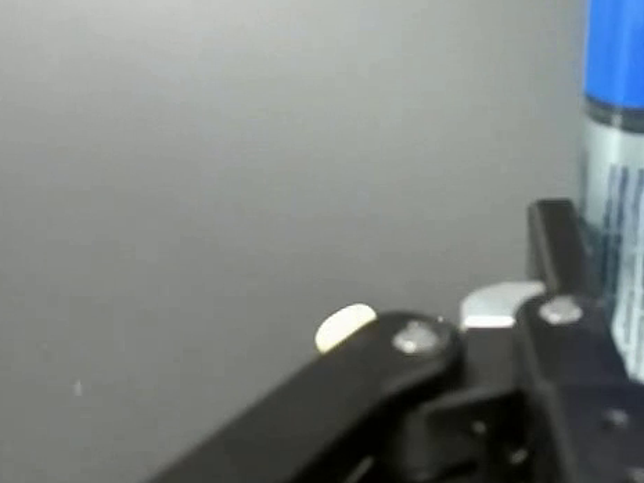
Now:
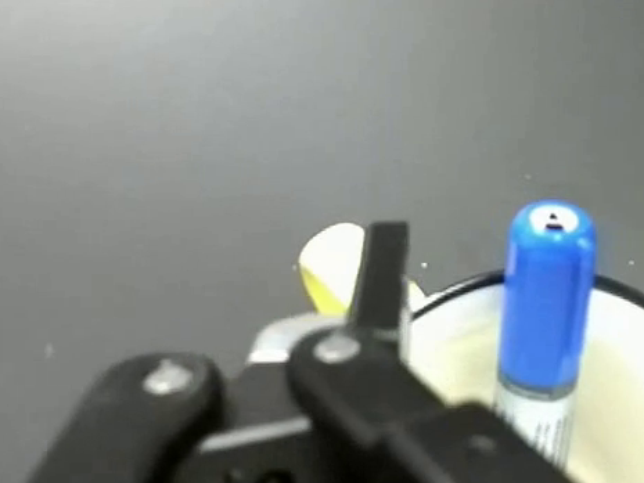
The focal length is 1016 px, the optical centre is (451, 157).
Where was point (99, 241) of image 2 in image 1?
[134, 284]
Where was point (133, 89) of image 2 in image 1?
[170, 130]
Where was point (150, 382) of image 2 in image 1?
on the gripper
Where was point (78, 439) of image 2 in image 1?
on the gripper
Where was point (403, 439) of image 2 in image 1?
on the gripper
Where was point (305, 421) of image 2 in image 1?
on the gripper
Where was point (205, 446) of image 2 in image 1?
on the gripper
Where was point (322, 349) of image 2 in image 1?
on the gripper
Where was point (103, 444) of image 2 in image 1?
on the gripper
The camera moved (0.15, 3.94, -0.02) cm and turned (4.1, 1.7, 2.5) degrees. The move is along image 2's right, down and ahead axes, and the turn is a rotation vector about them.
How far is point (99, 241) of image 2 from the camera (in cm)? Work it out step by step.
Match in image 1: (134, 284)
Lens distortion: small
With the camera's turn undone = (134, 284) rotated by (-4.1, -1.7, -2.5) degrees = (104, 375)
Parallax in y = 375 - 241 = 134 px
Pixels from centre = 375 - 157 = 218 px
Depth = (focal length * move down - pixels from centre * move ahead) / parallax = (1016 * 3.94 - 218 * (-0.02)) / 134 = (4003.04 - (-4.36)) / 134 = 4007.4 / 134 = 29.9 cm
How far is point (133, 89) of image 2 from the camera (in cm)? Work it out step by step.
Match in image 1: (170, 130)
Lens distortion: small
With the camera's turn undone = (170, 130) rotated by (-4.1, -1.7, -2.5) degrees = (138, 216)
Parallax in y = 216 - 89 = 127 px
Pixels from centre = 216 - 157 = 59 px
Depth = (focal length * move down - pixels from centre * move ahead) / parallax = (1016 * 3.94 - 59 * (-0.02)) / 127 = (4003.04 - (-1.18)) / 127 = 4004.22 / 127 = 31.5 cm
